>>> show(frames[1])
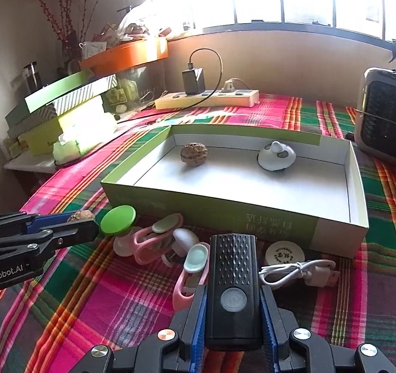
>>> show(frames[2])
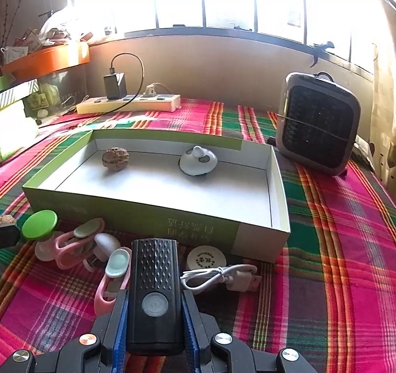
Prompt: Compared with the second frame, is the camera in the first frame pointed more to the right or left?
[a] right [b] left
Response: b

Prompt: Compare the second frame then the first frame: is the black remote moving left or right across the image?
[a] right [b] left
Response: a

